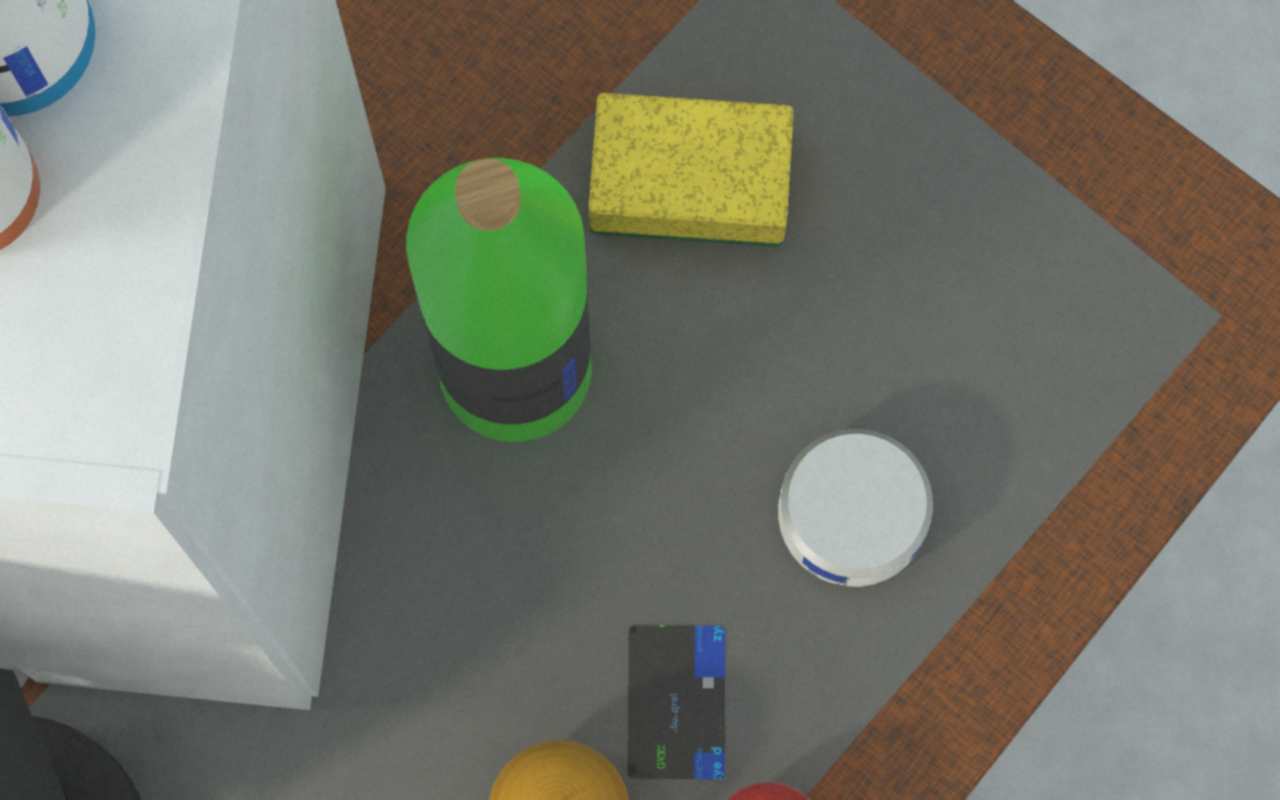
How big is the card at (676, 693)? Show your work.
Actual size ≈ 8.5 cm
Edges: (676, 626), (676, 778)
Apparent size = 778 - 626 = 152 px
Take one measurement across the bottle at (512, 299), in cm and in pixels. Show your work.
Actual size ≈ 8.7 cm
Edges: (420, 305), (587, 295)
Apparent size = √((587 - 420)² + (305 - 295)²) = 167 px
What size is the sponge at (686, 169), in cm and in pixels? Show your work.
Actual size ≈ 11.3 cm
Edges: (592, 163), (789, 176)
Apparent size = √((789 - 592)² + (176 - 163)²) = 197 px
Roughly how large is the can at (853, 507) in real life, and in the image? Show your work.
Actual size ≈ 8.8 cm
Edges: (819, 577), (889, 437)
Apparent size = √((889 - 819)² + (577 - 437)²) = 157 px
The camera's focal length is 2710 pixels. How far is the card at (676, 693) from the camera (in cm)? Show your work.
Depth = focal length · actual size / apparent size = 2710 · 8.5 / 152 = 151.5 cm
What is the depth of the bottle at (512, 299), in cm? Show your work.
Depth = focal length · actual size / apparent size = 2710 · 8.7 / 167 = 141.2 cm
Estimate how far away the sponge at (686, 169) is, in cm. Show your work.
Depth = focal length · actual size / apparent size = 2710 · 11.3 / 197 = 155.4 cm
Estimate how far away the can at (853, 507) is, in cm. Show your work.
Depth = focal length · actual size / apparent size = 2710 · 8.8 / 157 = 151.9 cm
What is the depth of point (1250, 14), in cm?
230.2
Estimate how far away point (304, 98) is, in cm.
125.9
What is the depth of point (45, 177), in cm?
105.4
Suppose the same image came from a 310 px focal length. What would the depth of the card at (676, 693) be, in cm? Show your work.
Depth = focal length · actual size / apparent size = 310 · 8.5 / 152 = 17.3 cm
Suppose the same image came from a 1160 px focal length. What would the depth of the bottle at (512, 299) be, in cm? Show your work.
Depth = focal length · actual size / apparent size = 1160 · 8.7 / 167 = 60.4 cm
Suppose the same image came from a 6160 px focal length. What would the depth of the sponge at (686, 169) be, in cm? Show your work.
Depth = focal length · actual size / apparent size = 6160 · 11.3 / 197 = 353.3 cm
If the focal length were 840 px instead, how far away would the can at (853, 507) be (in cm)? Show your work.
Depth = focal length · actual size / apparent size = 840 · 8.8 / 157 = 47.1 cm
